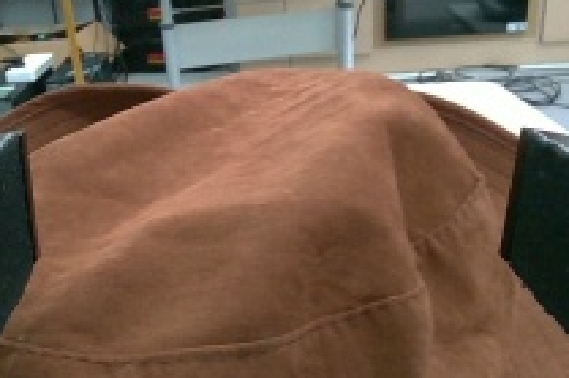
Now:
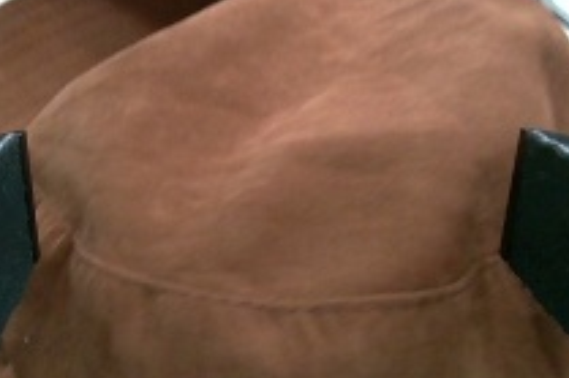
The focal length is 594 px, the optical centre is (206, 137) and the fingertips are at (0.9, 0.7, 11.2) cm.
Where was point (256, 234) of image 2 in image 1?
[101, 298]
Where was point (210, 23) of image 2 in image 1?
[112, 126]
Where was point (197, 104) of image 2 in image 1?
[85, 195]
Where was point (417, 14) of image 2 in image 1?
[304, 108]
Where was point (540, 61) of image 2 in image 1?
[387, 139]
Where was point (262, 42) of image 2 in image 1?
[160, 140]
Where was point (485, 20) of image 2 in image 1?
[349, 108]
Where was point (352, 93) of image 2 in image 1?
[224, 178]
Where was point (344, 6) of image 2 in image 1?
[252, 107]
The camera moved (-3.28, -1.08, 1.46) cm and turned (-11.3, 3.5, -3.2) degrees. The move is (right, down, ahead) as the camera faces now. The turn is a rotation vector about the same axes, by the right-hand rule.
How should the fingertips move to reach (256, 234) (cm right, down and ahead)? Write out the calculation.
In image 1: (101, 298)
Lens distortion: small
Without the rotation = (101, 298) rotated by (11.3, -3.5, 3.2) degrees = (62, 171)
Disparity in x = 62 - 256 = -194 px
Pixels from centre = 62 - 206 = -144 px
Depth = (focal length · move right - pixels from centre · move ahead) / disparity = (594 · (-3.28) - (-144) · 1.46) / (-194) = (-1948.32 - (-210.24)) / (-194) = -1738.08 / (-194) = 9.0 cm
Right of the camera = (x - centre x) · depth / focal length = (256 - 206) · 9.0 / 594 = 0.8 cm
Down from the camera = (y - centre y) · depth / focal length = (234 - 137) · 9.0 / 594 = 1.5 cm
Offset = (right, down, depth) - fingertips = (0.8, 1.5, 9.0) - (0.9, 0.7, 11.2) = (-0.1, 0.8, -2.2) cm
Is that point where the fingertips would close? yes
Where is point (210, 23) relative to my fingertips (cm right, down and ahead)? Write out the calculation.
In image 1: (112, 126)
Lens distortion: small
Without the rotation = (112, 126) rotated by (11.3, -3.5, 3.2) degrees = (76, -1)
Disparity in x = 76 - 210 = -134 px
Pixels from centre = 76 - 206 = -130 px
Depth = (focal length · move right - pixels from centre · move ahead) / disparity = (594 · (-3.28) - (-130) · 1.46) / (-134) = (-1948.32 - (-189.8)) / (-134) = -1758.52 / (-134) = 13.1 cm
Right of the camera = (x - centre x) · depth / focal length = (210 - 206) · 13.1 / 594 = 0.1 cm
Down from the camera = (y - centre y) · depth / focal length = (23 - 137) · 13.1 / 594 = -2.5 cm
Offset = (right, down, depth) - fingertips = (0.1, -2.5, 13.1) - (0.9, 0.7, 11.2) = (-0.8, -3.2, 1.9) cm
Is that point where the fingertips would close? no
